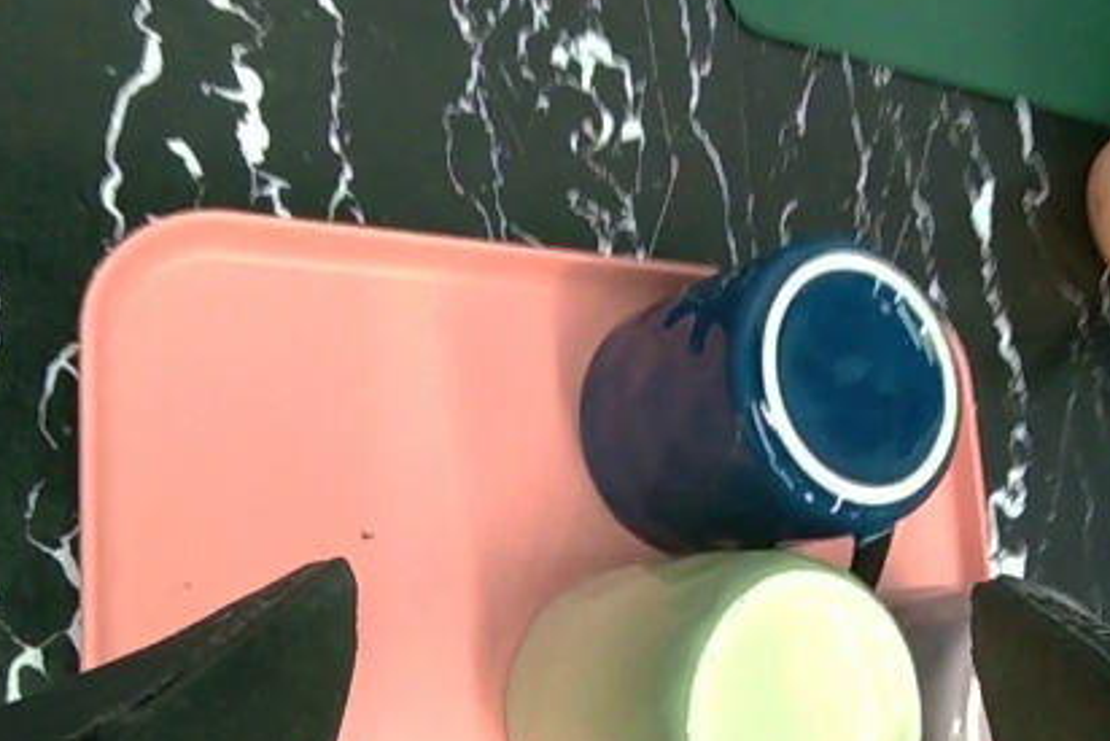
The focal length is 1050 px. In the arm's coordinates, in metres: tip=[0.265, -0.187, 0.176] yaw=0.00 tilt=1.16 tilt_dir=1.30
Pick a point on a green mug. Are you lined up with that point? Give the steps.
Green mug: pixel (734, 723)
Where the gripper would land if it went straight down: (356, 639)
Offset right in the image ~ 0.065 m
Offset up in the image ~ -0.019 m
Image right, in the arm's axes = (cos(yaw), sin(yaw)) = (cos(0.00), sin(0.00)) = (1.000, 0.000)
Image up, in the arm's axes = (-sin(yaw), cos(yaw)) = (0.000, 1.000)
Move = offset right * image right + offset up * image up = 0.065 * (1.000, 0.000) + (-0.019) * (0.000, 1.000) = (0.065, -0.019) m
Goal = tip + move = (0.265, -0.187) + (0.065, -0.019) = (0.330, -0.206) m
Length of the move = sqrt(0.065**2 + (-0.019)**2) = 0.068 m
Lined up (within 0.02 m)? 0.068 >= 0.02, so no
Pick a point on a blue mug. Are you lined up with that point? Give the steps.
Blue mug: pixel (774, 400)
Where the gripper would land if it went straight down: (356, 639)
Offset right in the image ~ 0.079 m
Offset up in the image ~ 0.061 m
Image right, in the arm's axes = (cos(yaw), sin(yaw)) = (cos(0.00), sin(0.00)) = (1.000, 0.000)
Image up, in the arm's axes = (-sin(yaw), cos(yaw)) = (0.000, 1.000)
Move = offset right * image right + offset up * image up = 0.079 * (1.000, 0.000) + 0.061 * (0.000, 1.000) = (0.079, 0.061) m
Goal = tip + move = (0.265, -0.187) + (0.079, 0.061) = (0.344, -0.126) m
Length of the move = sqrt(0.079**2 + 0.061**2) = 0.100 m
Lined up (within 0.02 m)? 0.100 >= 0.02, so no
